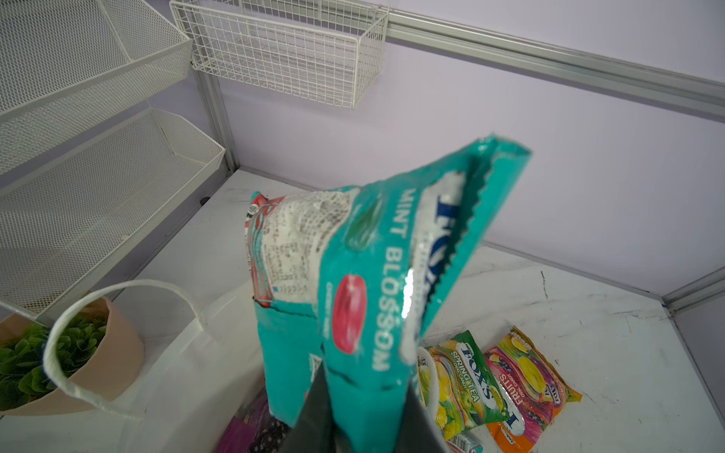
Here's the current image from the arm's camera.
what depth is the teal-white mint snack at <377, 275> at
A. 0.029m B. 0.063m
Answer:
B. 0.063m
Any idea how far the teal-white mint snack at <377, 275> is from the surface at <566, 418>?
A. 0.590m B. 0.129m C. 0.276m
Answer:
A. 0.590m
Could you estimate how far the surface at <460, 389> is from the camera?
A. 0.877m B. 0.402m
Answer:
B. 0.402m
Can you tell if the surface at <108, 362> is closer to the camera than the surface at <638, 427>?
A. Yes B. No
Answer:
A. Yes
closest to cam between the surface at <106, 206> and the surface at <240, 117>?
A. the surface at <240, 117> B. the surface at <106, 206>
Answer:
B. the surface at <106, 206>
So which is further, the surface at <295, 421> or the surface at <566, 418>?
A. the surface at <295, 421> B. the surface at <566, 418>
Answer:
B. the surface at <566, 418>
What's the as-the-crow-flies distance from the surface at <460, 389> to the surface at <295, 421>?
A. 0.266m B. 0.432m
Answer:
B. 0.432m
